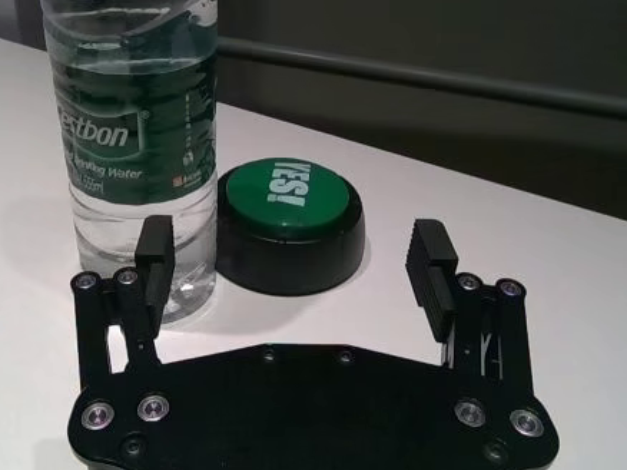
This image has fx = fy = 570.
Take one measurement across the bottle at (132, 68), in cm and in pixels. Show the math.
Real span: about 5.8 cm
Endpoints: (53, 68), (214, 68)
Span in the image = 214 - 53 = 161 px
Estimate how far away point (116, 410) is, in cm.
10.2
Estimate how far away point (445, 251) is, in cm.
15.8
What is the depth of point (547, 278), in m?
0.299
